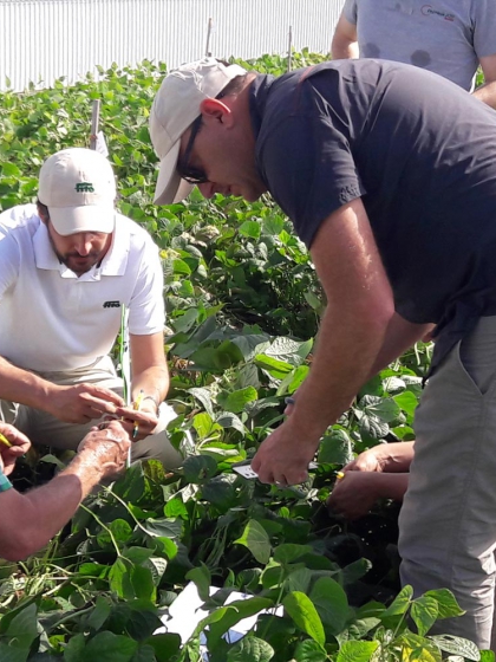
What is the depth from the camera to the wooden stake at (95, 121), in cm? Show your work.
Edges: (97, 98), (92, 149)
Actual size parallel to the image plane ≈ 21.3 cm
Size in pixels = √((97 - 92)² + (149 - 98)²) = 51 px
Focal length ≈ 1160 px
Distance from the camera = focal length × actual size / size in pixels = 1160 × 21.3 / 51 = 484.5 cm
